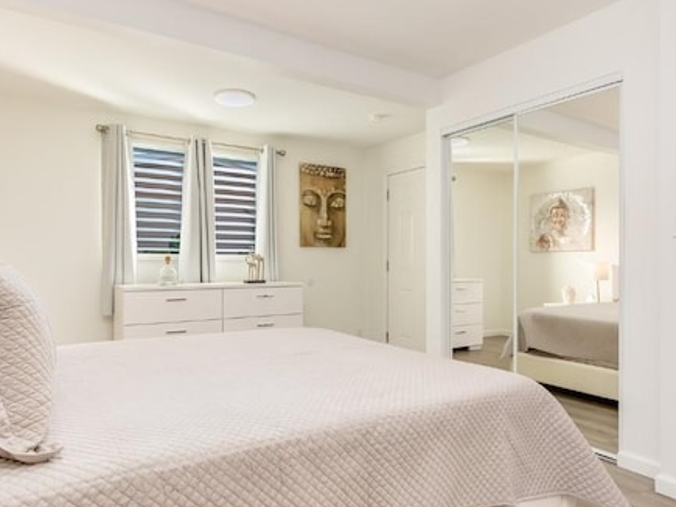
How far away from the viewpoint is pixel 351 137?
17.5 ft

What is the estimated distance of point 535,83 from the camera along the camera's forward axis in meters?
3.15

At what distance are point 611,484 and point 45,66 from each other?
12.8 ft

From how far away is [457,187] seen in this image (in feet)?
12.3

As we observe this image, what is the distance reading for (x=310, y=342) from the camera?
2.29 meters

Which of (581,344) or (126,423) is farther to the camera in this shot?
(581,344)

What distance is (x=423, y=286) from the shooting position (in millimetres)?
5194

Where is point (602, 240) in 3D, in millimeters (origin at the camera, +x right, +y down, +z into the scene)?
(1504, -73, 2876)

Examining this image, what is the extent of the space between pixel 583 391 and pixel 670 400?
2.35 ft

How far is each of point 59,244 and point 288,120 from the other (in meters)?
2.39

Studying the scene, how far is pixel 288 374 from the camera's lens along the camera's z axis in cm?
171

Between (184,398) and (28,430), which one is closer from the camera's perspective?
(28,430)

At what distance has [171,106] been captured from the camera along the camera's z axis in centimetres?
396

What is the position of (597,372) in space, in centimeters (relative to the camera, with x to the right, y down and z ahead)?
(150, 70, 291)

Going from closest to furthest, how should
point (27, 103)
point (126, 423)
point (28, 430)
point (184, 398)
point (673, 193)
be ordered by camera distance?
1. point (28, 430)
2. point (126, 423)
3. point (184, 398)
4. point (673, 193)
5. point (27, 103)

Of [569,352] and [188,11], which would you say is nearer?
[188,11]

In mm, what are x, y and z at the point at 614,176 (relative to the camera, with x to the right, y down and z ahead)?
(1516, -424, 2783)

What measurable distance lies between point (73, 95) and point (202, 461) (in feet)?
11.9

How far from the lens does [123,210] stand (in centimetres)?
397

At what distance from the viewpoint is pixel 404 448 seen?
1.32 meters

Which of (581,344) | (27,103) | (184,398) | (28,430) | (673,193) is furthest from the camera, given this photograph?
(27,103)

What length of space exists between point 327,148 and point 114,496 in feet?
16.2

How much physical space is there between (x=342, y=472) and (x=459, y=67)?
3.18 meters
